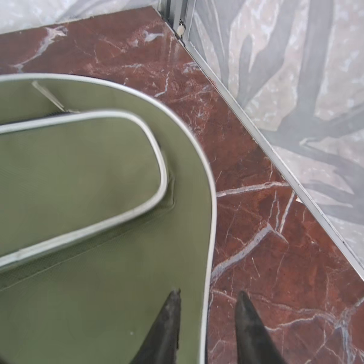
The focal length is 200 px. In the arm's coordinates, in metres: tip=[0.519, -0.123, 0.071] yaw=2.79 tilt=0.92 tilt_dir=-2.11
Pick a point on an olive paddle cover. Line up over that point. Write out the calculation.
Olive paddle cover: at (47, 205)
Spot straight below the gripper: (190, 295)
Error right in the image ~ -0.096 m
Error up in the image ~ 0.049 m
Image right, in the arm's axes = (cos(yaw), sin(yaw)) = (cos(2.79), sin(2.79)) = (-0.939, 0.344)
Image up, in the arm's axes = (-sin(yaw), cos(yaw)) = (-0.344, -0.939)
Move = error right * image right + error up * image up = -0.096 * (-0.939, 0.344) + 0.049 * (-0.344, -0.939) = (0.073, -0.079) m
New position = tip + move = (0.519, -0.123) + (0.073, -0.079) = (0.592, -0.202) m
Length of the move = sqrt(0.073**2 + (-0.079)**2) = 0.108 m
Lined up before moving (within 0.02 m)? 0.108 >= 0.02, so no
